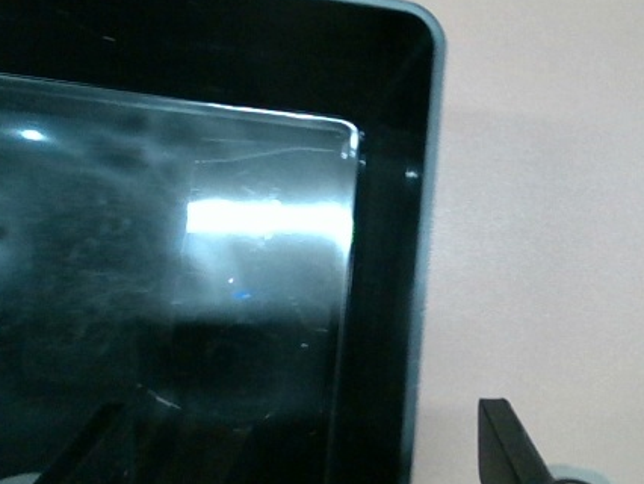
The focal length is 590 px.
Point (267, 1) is 9.2 cm above the work surface.
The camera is 26.1 cm above the work surface.
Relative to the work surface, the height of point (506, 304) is 0.0 cm.
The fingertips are 9.1 cm off the work surface.
